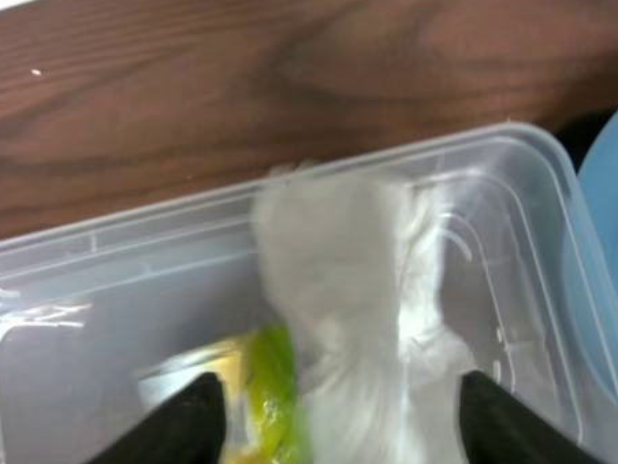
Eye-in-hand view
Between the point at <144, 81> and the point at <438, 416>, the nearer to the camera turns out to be the point at <438, 416>.
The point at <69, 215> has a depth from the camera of 28.8 cm.
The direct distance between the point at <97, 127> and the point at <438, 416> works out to 26.5 cm.
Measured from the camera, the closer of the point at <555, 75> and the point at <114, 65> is the point at <555, 75>.
